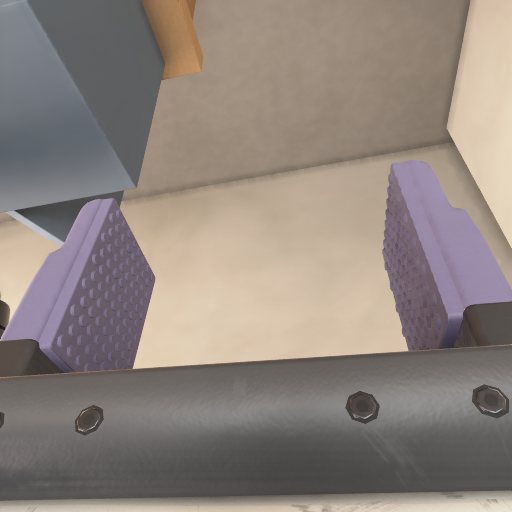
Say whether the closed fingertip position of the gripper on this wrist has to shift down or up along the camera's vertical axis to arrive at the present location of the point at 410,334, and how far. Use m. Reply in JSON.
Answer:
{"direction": "down", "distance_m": 0.029}

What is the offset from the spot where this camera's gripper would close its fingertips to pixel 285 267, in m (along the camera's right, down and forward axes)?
(0.112, 0.053, 1.414)

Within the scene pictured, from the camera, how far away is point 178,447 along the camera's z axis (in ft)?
0.20

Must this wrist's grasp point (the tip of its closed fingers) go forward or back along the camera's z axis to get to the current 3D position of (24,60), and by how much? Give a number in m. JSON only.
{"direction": "forward", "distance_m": 0.272}

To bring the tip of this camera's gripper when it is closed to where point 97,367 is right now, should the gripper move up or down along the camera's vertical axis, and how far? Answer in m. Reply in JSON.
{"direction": "down", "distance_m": 0.038}

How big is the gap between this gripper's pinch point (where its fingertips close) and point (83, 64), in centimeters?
41.8

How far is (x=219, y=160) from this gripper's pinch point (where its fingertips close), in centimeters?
174.6

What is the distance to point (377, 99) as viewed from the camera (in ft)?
5.27

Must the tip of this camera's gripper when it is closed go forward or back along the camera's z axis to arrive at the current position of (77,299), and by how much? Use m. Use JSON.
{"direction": "back", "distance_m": 0.032}

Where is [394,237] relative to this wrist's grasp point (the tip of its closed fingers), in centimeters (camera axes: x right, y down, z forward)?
(3.9, 0.4, -1.5)

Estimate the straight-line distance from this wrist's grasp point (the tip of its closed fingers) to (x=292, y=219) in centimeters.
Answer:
157.0

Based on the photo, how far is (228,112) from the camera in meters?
1.63

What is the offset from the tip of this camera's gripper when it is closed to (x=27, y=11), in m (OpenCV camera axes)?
(-0.208, -0.213, 0.238)

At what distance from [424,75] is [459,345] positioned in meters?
1.72

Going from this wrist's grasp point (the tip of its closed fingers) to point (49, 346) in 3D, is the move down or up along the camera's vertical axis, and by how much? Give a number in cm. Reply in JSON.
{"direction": "down", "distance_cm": 2.8}

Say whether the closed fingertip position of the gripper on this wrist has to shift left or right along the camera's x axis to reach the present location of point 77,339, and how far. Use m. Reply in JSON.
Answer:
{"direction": "left", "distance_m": 0.043}

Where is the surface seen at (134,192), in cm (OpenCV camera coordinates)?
(-58.4, -30.5, 195.4)

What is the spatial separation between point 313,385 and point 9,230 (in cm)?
233.0

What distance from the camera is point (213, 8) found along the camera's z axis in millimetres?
1334

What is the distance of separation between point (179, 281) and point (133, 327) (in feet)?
4.95
